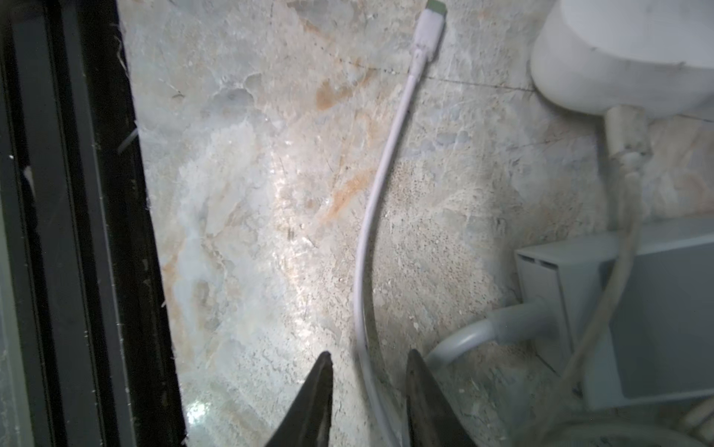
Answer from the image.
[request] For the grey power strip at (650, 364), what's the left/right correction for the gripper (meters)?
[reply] 0.085 meters to the right, more or less.
